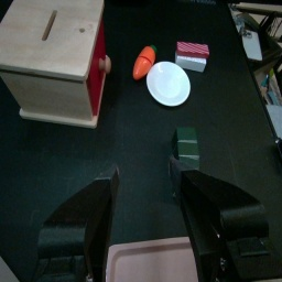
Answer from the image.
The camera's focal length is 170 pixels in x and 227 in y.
### Find the distance between the wooden box at (53, 57) and the camera. Give it in cm.
26.5 cm

### Identify the one closer to the camera: the bare bench at (99, 154) or the carrot at (144, 62).
The bare bench

### Estimate the actual length of the carrot at (144, 62). Give it in cm.
8.6 cm

### Say which is nearer to the lens: the pink tray at (153, 262) or the dark green block at (186, 145).
The pink tray

